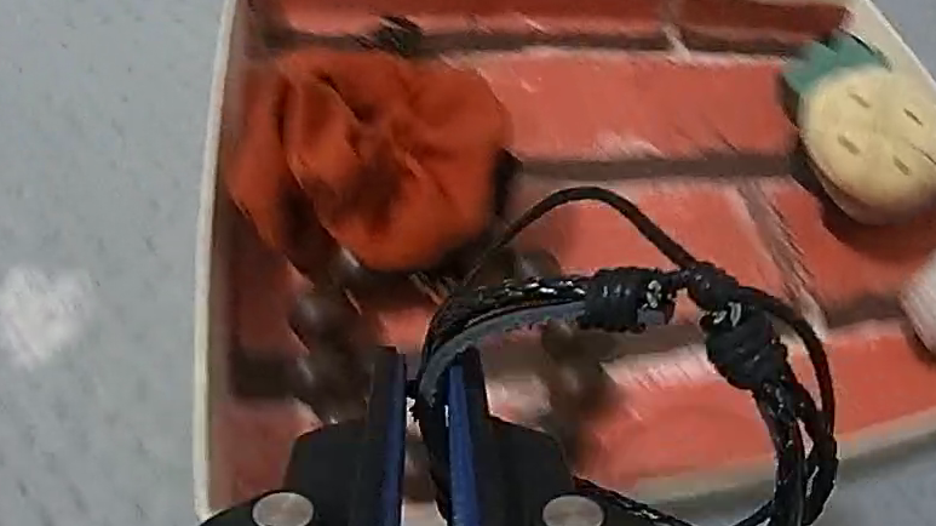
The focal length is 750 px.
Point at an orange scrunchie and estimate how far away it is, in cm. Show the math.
Location: (374, 154)
Edge pixels: (239, 143), (494, 189)
Apparent span = √((494 − 239)² + (189 − 143)²) = 259 px
Actual span ≈ 7.4 cm
Depth = focal length × actual span ÷ apparent span = 750 × 7.4 ÷ 259 = 21.4 cm
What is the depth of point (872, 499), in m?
0.201
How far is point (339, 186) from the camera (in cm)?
19.5
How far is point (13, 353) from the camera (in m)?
0.211
